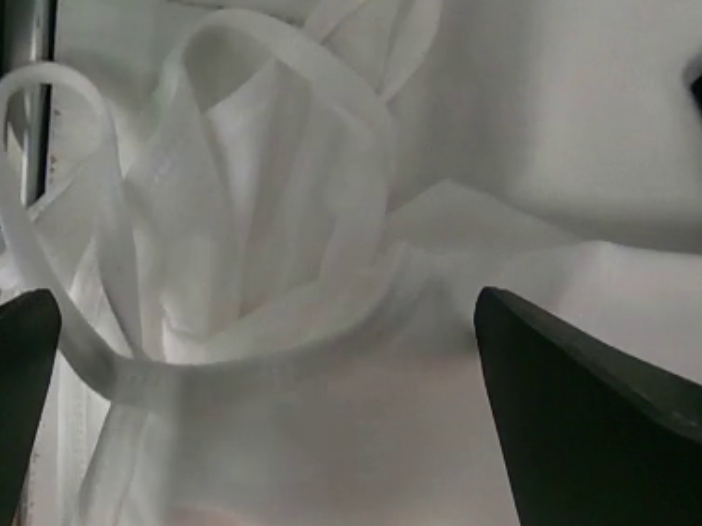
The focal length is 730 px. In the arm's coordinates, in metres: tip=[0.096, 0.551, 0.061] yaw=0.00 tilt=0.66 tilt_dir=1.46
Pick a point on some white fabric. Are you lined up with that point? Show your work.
White fabric: at (270, 324)
Going straight down, the gripper lands at: (253, 260)
Error right in the image ≈ 0.003 m
Error up in the image ≈ -0.014 m
Image right, in the arm's axes = (cos(yaw), sin(yaw)) = (cos(0.00), sin(0.00)) = (1.000, 0.000)
Image up, in the arm's axes = (-sin(yaw), cos(yaw)) = (0.000, 1.000)
Move = error right × image right + error up × image up = 0.003 × (1.000, 0.000) + (-0.014) × (0.000, 1.000) = (0.003, -0.014) m
New position = tip + move = (0.096, 0.551) + (0.003, -0.014) = (0.099, 0.537) m
Length of the move = √(0.003² + (-0.014)²) = 0.014 m
Lined up (within 0.02 m)? 0.014 < 0.02, so yes
